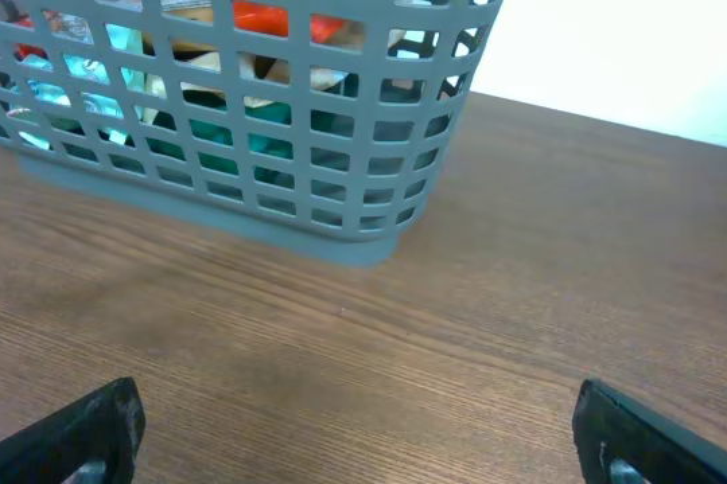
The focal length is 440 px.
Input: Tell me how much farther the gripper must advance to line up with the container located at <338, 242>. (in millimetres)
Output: 197mm
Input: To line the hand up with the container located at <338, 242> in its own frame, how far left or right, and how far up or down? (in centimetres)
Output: left 1.5cm, down 5.3cm
